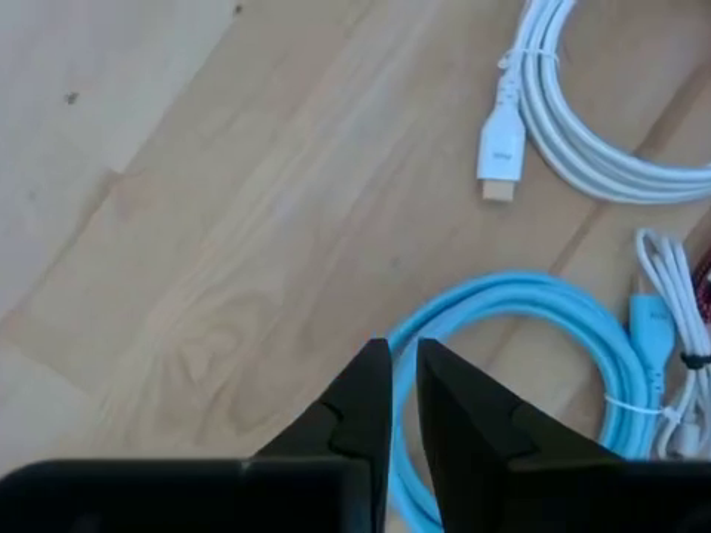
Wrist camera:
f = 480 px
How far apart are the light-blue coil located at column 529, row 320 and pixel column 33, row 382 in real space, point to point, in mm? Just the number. 235
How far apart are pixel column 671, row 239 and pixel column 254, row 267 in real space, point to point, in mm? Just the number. 197
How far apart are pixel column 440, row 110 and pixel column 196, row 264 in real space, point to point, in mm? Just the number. 134
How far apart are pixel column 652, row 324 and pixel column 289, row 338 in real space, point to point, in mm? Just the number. 169
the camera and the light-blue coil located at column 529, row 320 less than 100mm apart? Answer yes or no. no
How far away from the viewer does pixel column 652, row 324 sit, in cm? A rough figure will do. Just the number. 22
